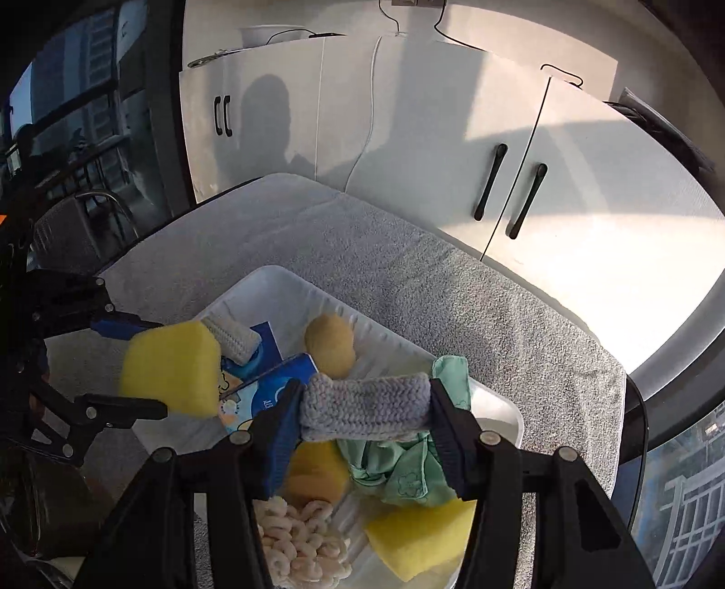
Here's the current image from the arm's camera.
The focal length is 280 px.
the surface at x=445, y=531 depth from viewpoint - 10.9 cm
the surface at x=264, y=460 distance to camera - 7.1 cm
the surface at x=406, y=402 camera range - 10.3 cm
the surface at x=415, y=456 compared to the surface at x=549, y=486, nearer - the surface at x=549, y=486
the surface at x=362, y=128 observed depth - 41.1 cm
